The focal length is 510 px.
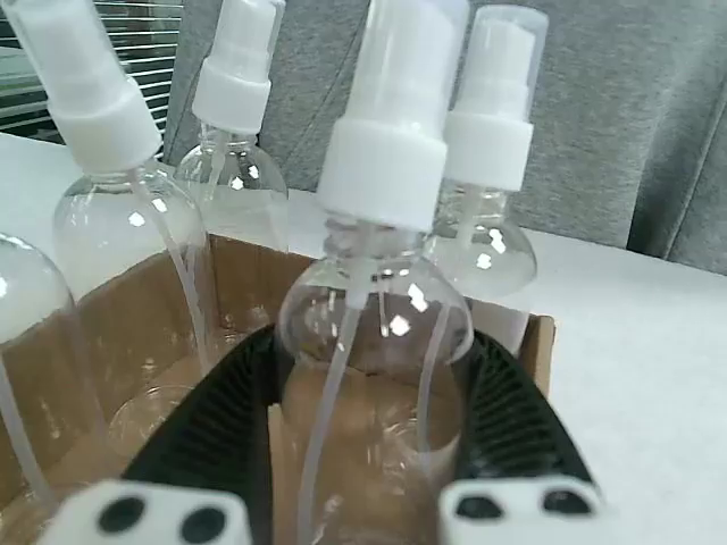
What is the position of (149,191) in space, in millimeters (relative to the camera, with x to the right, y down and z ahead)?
(-57, -20, 141)

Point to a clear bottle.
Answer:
(375, 295)

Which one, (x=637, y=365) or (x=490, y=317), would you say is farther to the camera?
(x=637, y=365)

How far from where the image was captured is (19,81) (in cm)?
80.6

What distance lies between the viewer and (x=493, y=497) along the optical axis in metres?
0.07

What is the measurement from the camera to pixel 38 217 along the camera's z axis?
381mm

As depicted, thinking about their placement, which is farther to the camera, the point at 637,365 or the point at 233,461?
the point at 637,365

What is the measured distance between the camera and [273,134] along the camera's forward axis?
429 millimetres

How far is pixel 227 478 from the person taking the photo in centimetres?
8.4

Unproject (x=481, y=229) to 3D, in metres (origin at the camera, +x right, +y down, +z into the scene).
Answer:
(0.033, -0.009, 0.135)

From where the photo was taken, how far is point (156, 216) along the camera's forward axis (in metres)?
0.14

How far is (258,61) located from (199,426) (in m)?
0.12

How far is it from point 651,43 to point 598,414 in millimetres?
217

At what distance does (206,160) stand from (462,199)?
0.289 feet

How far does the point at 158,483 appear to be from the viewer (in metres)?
0.08

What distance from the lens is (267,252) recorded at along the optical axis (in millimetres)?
193

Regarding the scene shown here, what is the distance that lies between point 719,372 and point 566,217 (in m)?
0.14

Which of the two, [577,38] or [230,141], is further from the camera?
[577,38]
